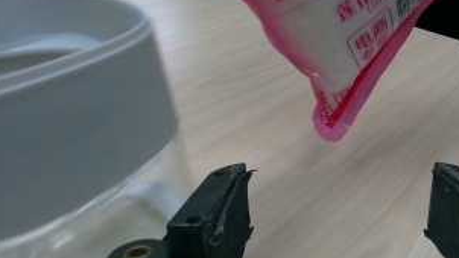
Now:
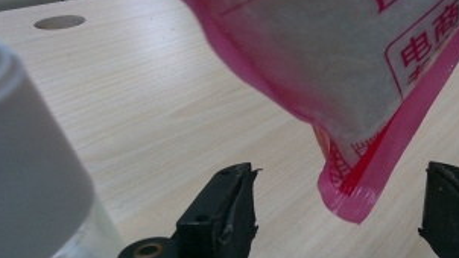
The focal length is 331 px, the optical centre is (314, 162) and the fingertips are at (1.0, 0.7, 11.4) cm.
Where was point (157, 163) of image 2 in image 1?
[186, 126]
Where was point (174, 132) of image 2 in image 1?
[197, 102]
